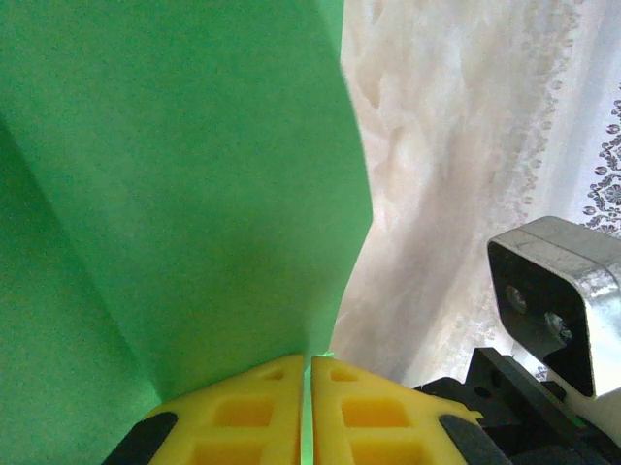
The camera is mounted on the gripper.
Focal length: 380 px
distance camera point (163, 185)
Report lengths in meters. 0.059 m.
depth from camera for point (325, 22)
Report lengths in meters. 0.078 m.
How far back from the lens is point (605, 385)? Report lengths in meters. 0.104 m.
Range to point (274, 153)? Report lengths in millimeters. 75 mm.
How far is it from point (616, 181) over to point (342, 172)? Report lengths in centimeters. 63.1 cm.
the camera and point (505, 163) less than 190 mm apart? No.
